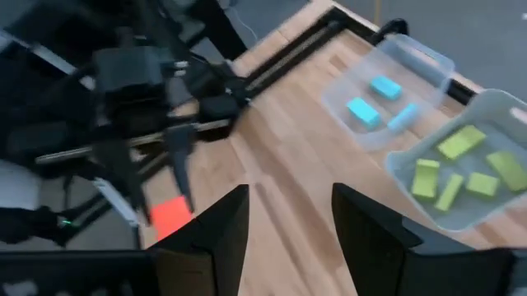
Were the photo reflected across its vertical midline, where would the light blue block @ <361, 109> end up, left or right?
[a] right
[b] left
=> b
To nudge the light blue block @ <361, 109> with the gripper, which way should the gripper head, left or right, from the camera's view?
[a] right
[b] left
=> a
